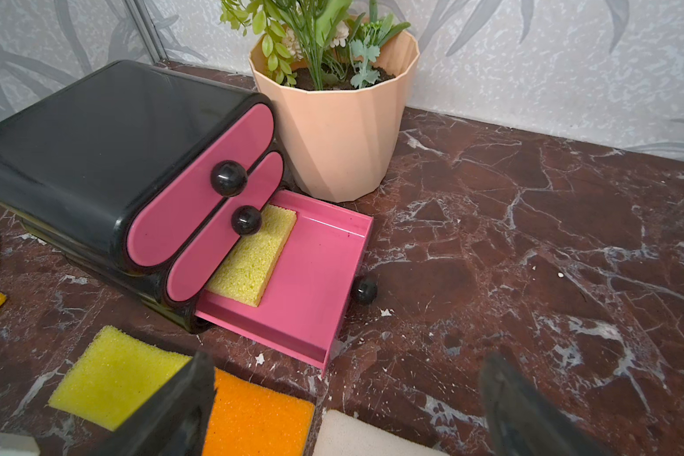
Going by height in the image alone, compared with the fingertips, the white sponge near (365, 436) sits lower.
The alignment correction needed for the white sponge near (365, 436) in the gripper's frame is 0.7 inches right and 7.4 inches down.
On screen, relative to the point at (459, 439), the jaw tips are higher.
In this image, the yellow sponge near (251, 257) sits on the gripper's left.
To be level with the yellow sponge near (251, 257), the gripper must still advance 8.7 inches.
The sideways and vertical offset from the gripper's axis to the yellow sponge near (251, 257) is 4.4 inches left and 5.1 inches down.
